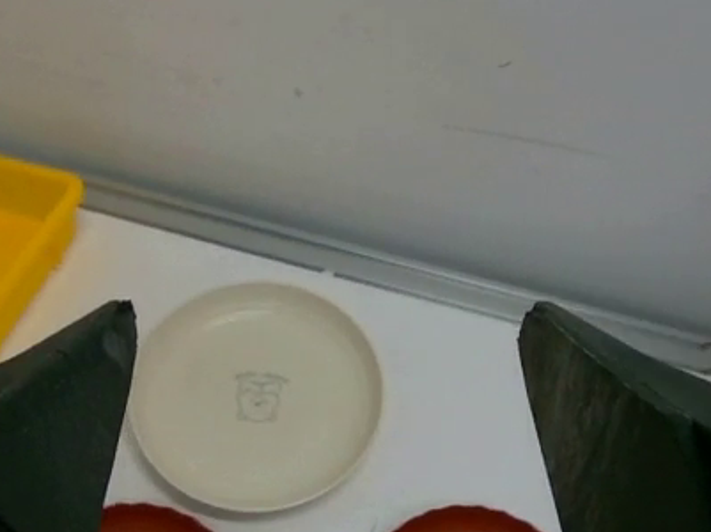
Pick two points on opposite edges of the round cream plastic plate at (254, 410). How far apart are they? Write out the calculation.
Physical size ≈ 18.9 cm
Edges: (239, 509), (273, 286)
Size in pixels = √((273 - 239)² + (509 - 286)²) = 226 px
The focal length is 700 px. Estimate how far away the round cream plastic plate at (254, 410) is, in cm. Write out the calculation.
Depth = focal length × physical size / size in pixels = 700 × 18.9 / 226 = 58.5 cm
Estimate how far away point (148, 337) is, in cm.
56.4
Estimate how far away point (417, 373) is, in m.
0.592
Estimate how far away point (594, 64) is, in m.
0.535
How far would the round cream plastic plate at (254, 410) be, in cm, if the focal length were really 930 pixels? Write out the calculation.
Depth = focal length × physical size / size in pixels = 930 × 18.9 / 226 = 77.8 cm
